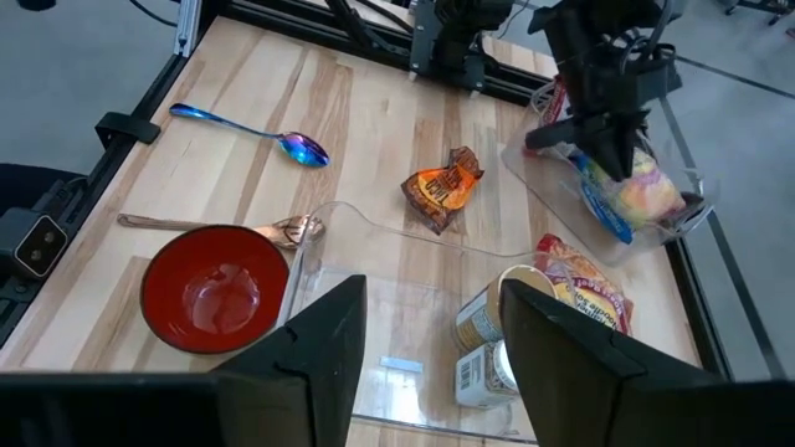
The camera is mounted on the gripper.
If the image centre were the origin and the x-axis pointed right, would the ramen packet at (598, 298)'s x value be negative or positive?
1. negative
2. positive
2
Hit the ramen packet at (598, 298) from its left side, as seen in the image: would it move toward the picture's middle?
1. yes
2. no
2
